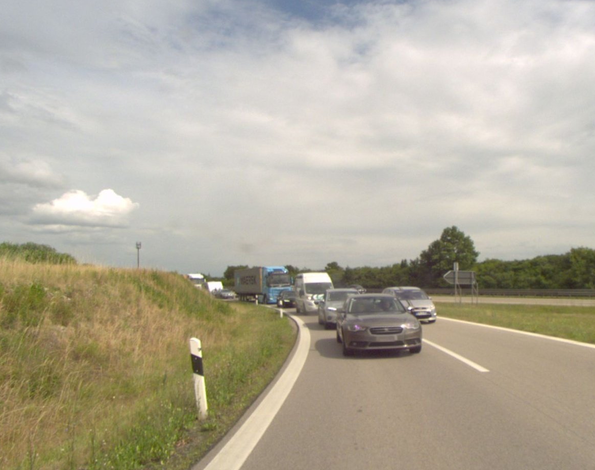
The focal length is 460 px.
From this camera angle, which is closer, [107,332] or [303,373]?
[303,373]

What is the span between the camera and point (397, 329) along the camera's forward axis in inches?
393

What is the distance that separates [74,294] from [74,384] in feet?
19.8

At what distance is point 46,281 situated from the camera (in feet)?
49.3

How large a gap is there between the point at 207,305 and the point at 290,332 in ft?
32.3

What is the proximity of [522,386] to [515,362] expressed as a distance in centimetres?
245

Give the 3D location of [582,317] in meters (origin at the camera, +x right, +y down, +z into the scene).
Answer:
(16.28, 4.54, 23.91)

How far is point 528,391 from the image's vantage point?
656 cm

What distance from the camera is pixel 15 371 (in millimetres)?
8455

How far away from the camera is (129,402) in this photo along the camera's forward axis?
9.00 metres

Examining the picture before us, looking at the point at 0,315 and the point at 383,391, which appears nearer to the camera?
the point at 383,391

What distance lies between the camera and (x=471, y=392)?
22.2 ft

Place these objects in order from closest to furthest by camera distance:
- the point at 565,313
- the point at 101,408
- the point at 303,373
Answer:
the point at 101,408 → the point at 303,373 → the point at 565,313

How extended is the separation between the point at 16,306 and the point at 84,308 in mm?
2757

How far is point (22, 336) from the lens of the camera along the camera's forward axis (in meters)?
9.80

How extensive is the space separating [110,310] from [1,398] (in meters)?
7.42

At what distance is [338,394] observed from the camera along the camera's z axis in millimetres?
7215

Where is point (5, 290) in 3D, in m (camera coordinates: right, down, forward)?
(-6.49, 1.36, 11.67)

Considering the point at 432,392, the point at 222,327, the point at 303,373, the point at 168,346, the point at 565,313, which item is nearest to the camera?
the point at 432,392

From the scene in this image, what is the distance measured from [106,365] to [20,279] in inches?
168

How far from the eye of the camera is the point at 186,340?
16542 millimetres

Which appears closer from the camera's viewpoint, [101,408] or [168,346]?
[101,408]

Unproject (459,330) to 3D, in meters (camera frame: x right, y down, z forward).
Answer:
(6.20, 3.58, 16.61)
